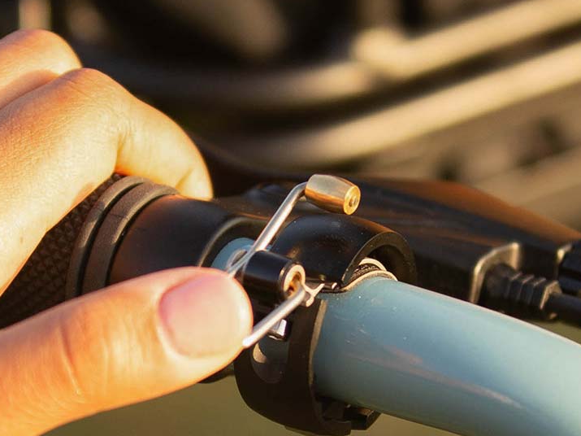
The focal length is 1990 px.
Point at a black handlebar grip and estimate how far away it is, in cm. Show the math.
Location: (58, 259)
Edges: (0, 326), (127, 176)
Size in the image = sqrt((127 - 0)^2 + (326 - 176)^2) = 197 px
Actual size: about 4.0 cm
Depth = focal length * actual size / size in the image = 1990 * 4.0 / 197 = 40.4 cm
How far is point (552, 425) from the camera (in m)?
0.36
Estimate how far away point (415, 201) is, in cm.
44.3
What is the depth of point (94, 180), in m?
0.41
